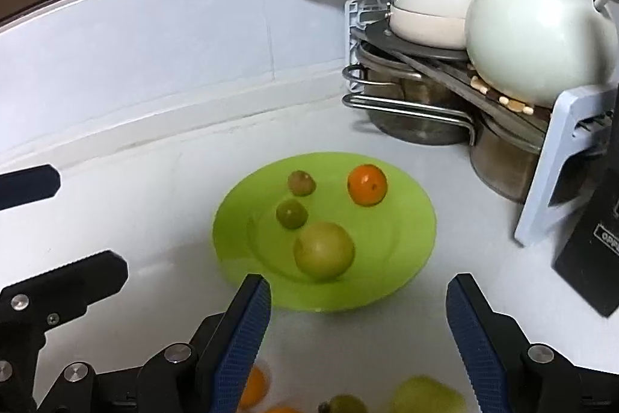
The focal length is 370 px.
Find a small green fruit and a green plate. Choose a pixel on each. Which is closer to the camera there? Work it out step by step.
Small green fruit: at (344, 412), depth ≈ 20.4 cm
Green plate: at (394, 235), depth ≈ 35.4 cm
Depths: 20.4 < 35.4
Answer: small green fruit
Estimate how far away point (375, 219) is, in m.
0.38
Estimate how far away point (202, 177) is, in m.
0.44
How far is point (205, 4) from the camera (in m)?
0.46
